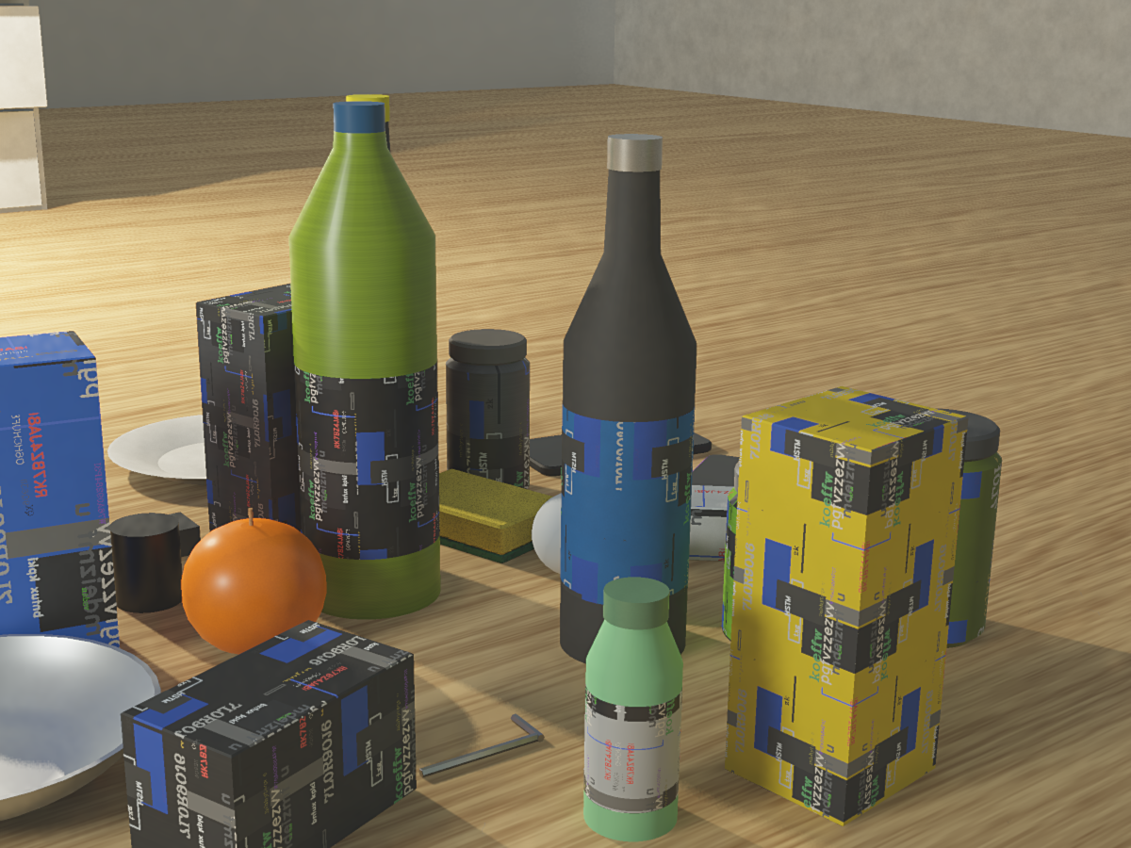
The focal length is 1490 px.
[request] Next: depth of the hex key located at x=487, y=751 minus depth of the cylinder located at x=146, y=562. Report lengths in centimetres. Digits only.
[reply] -15.7
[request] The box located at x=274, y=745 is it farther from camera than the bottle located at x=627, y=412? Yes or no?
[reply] no
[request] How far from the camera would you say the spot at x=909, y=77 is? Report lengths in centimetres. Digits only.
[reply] 430.3
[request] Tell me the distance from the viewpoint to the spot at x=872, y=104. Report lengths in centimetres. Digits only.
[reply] 443.1
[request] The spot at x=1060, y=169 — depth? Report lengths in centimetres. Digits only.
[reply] 313.7
